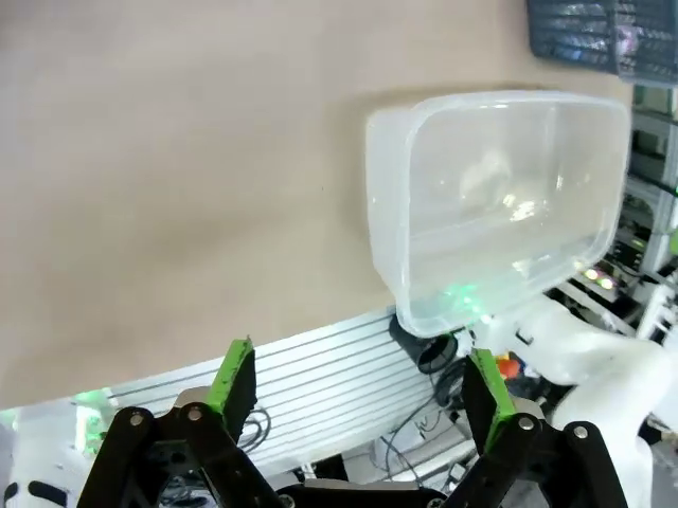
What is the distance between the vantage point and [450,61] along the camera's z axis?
339 millimetres

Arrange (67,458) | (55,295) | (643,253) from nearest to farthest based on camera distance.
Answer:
(55,295)
(67,458)
(643,253)

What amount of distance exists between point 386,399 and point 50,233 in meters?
0.674

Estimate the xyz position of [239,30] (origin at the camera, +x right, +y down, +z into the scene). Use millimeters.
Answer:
(-78, -182, 260)

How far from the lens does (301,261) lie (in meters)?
0.372

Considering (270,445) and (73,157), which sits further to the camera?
(270,445)

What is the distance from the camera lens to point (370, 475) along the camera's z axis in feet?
2.673

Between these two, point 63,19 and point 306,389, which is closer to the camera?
point 63,19

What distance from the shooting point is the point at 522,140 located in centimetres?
41.9

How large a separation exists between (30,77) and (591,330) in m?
0.743

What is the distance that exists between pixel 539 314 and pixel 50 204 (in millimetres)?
646

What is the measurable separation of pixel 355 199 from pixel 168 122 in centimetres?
18.5

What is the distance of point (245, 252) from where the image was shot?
34.5 cm

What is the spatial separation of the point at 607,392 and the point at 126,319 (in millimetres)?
589

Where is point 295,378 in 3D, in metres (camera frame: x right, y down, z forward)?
(-0.075, 0.203, 0.634)

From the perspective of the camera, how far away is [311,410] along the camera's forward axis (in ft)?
2.252

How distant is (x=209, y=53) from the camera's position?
259 mm

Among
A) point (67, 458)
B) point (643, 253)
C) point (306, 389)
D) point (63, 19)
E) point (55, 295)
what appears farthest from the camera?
point (643, 253)

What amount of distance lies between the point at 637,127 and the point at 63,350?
5.339 feet

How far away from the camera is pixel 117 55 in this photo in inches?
9.05

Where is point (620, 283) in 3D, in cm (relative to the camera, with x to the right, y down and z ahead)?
(161.6, 13.5, 179.2)

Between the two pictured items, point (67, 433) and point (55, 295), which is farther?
point (67, 433)

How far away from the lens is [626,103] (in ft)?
1.576
